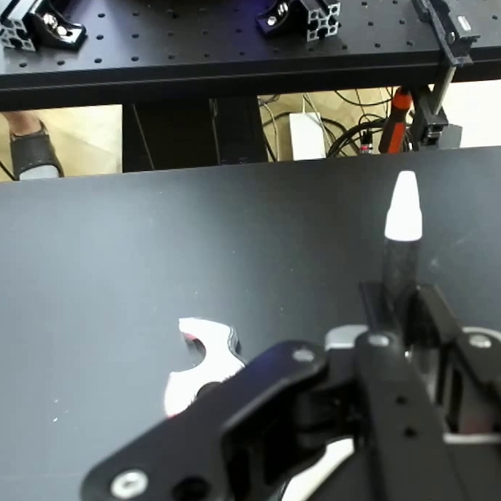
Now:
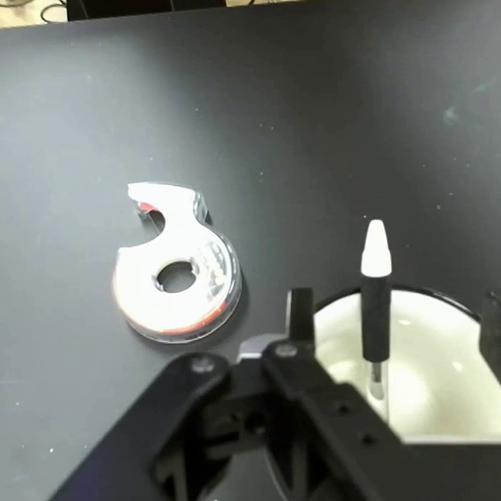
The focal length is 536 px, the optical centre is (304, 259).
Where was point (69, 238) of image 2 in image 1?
[132, 355]
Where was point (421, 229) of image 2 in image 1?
hidden
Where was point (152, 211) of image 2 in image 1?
[195, 339]
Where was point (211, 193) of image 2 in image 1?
[242, 327]
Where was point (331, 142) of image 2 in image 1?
[339, 284]
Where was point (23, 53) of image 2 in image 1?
[103, 197]
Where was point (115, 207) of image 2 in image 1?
[168, 331]
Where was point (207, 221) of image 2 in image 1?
[237, 351]
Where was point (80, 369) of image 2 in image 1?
hidden
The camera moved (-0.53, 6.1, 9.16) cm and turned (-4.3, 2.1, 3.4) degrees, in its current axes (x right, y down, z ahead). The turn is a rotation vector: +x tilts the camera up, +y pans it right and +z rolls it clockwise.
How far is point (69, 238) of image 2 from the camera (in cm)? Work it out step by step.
In image 1: (132, 355)
Lens distortion: small
With the camera's turn undone = (132, 355) rotated by (4.3, -2.1, -3.4) degrees = (117, 325)
Disparity in y = 325 - 238 = 87 px
Pixels from centre = 325 - 259 = 66 px
Depth = (focal length * move down - pixels from centre * move ahead) / disparity = (536 * 6.1 - 66 * 9.16) / 87 = (3269.6 - 604.56) / 87 = 2665.04 / 87 = 30.6 cm
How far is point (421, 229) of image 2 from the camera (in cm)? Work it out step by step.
In image 1: hidden, so can't triangulate
Depth by eye ~ 31.5 cm
